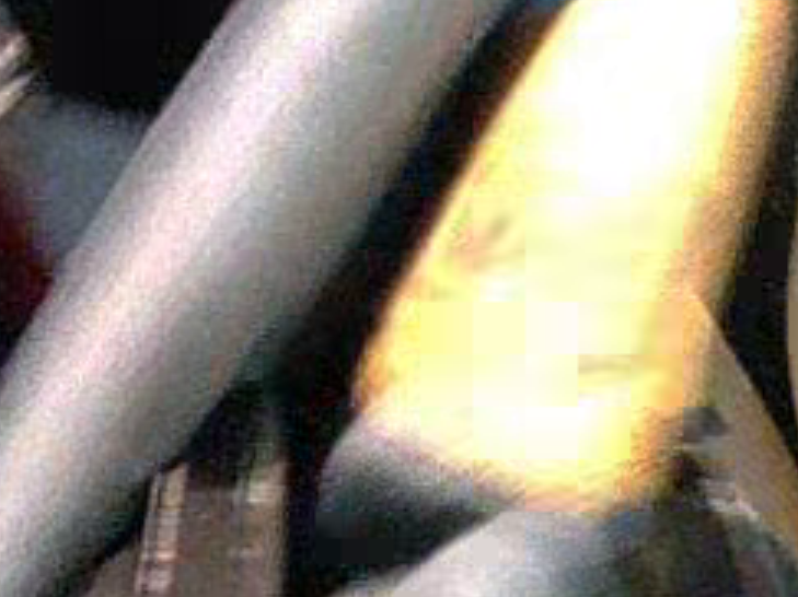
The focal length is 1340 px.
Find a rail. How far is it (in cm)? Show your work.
Position in the image: (349, 123)
Opposite edges: (132, 158), (331, 272)
Size in pixels = sqrt((331 - 132)^2 + (272 - 158)^2) = 229 px
Real size ≈ 1.4 cm
Distance from the camera = focal length * real size / size in pixels = 1340 * 1.4 / 229 = 8.2 cm
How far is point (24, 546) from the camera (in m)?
0.07
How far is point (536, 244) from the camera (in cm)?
7.8
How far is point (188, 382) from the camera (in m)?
0.07
